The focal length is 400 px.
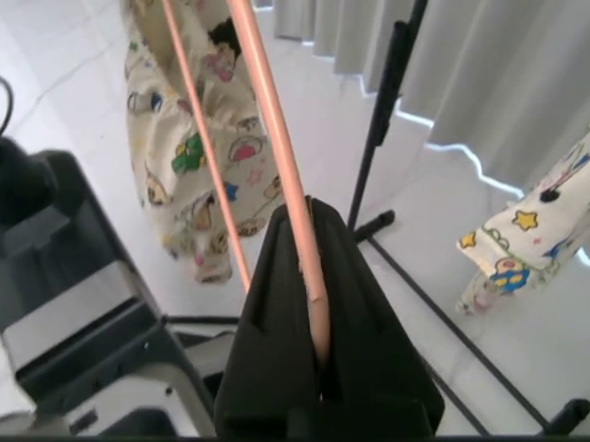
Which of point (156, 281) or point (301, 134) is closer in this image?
point (156, 281)

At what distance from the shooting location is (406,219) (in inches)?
53.42

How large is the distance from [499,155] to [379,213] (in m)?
0.450

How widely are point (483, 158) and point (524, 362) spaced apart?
699mm

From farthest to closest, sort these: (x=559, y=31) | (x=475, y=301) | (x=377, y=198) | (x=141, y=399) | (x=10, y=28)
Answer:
(x=10, y=28)
(x=377, y=198)
(x=559, y=31)
(x=475, y=301)
(x=141, y=399)

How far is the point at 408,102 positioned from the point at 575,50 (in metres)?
0.599

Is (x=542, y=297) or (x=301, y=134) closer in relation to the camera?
(x=542, y=297)

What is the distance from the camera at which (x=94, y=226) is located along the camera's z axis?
44.7 cm

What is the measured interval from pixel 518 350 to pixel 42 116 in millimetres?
1857

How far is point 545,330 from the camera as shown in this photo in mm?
1157

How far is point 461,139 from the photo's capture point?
150.7cm

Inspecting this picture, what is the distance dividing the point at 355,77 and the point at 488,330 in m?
1.131

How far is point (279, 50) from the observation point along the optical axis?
72.43 inches

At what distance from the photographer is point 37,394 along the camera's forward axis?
37.4cm

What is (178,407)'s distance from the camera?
1.153 feet

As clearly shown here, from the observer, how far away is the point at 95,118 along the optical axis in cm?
153.6

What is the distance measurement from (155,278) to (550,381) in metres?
1.132

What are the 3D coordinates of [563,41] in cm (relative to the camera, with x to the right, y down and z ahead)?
(70.0, -47.1, 107.7)

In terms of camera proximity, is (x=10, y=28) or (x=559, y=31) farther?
(x=10, y=28)

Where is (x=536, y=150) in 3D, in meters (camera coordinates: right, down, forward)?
(0.749, -0.221, 1.282)

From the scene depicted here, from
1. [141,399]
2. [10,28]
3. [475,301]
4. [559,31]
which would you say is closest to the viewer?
[141,399]

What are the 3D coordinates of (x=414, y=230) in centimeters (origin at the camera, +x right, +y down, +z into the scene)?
(38.9, 2.9, 133.3)

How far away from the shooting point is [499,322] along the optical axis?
1.169 metres
